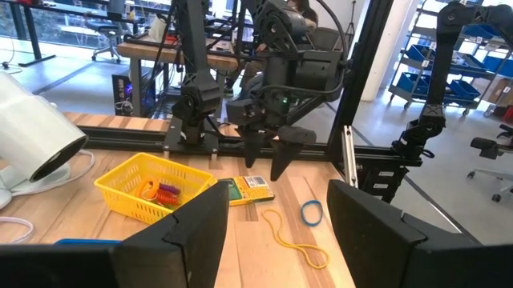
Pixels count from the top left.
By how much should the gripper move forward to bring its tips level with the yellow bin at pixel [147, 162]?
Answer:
34.5 cm.
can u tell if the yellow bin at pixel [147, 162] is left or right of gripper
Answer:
It's left for the yellow bin at pixel [147, 162].
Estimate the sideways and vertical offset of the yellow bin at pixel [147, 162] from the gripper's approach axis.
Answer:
Shift 21.8 cm to the left and 13.8 cm down.
